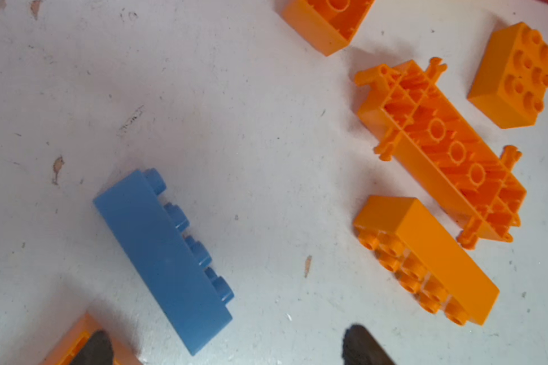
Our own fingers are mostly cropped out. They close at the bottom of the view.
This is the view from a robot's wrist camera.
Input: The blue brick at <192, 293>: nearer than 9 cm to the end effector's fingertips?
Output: Yes.
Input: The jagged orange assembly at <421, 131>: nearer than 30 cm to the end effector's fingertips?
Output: Yes.
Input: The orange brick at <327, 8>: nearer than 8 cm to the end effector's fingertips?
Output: No.
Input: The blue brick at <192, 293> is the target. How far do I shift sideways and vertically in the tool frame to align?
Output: 1.0 cm to the left and 2.2 cm down.
